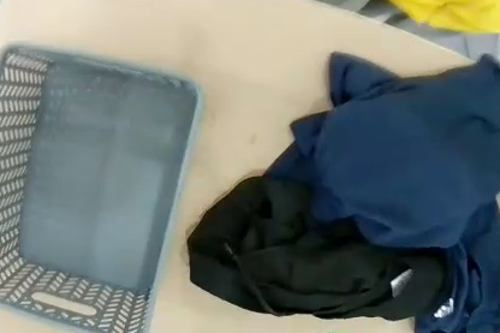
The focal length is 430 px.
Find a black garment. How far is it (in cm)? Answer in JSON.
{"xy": [293, 263], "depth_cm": 49.9}
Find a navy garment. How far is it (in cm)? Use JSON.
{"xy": [414, 162], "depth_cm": 43.6}
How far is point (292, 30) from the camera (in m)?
0.49
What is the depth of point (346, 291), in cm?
49.3
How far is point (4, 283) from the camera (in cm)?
51.1
